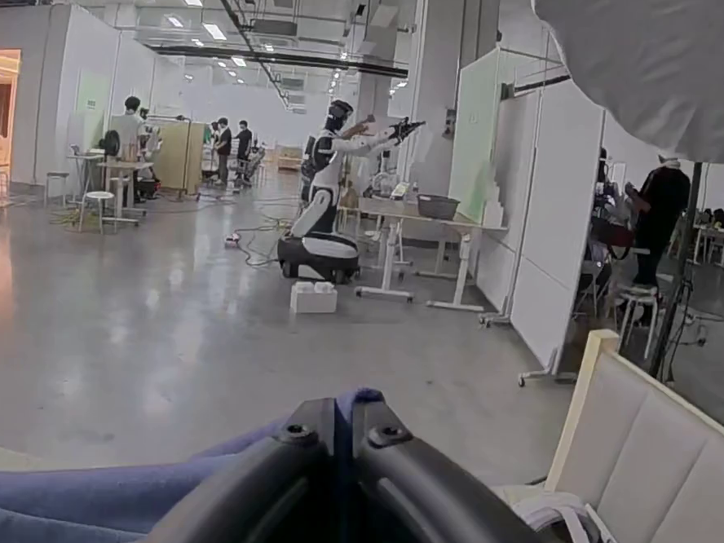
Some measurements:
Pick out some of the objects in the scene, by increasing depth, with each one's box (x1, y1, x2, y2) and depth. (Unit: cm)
white partition board: [510, 81, 603, 370]; 258.2 cm
white stool: [618, 285, 660, 350]; 292.2 cm
white partition board: [475, 91, 541, 313]; 371.0 cm

